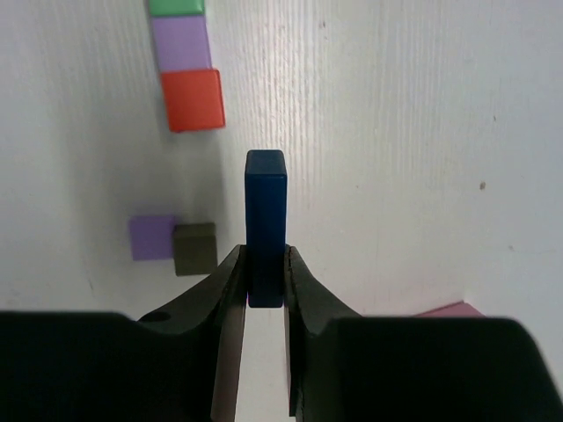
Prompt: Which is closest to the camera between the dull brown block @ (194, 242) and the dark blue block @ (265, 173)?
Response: the dark blue block

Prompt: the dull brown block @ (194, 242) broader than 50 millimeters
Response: no

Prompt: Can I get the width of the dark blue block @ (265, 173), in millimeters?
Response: about 14 millimeters

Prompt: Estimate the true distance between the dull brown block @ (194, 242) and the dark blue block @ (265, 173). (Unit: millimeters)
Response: about 127 millimeters

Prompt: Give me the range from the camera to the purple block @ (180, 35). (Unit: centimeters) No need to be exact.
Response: about 19 centimeters

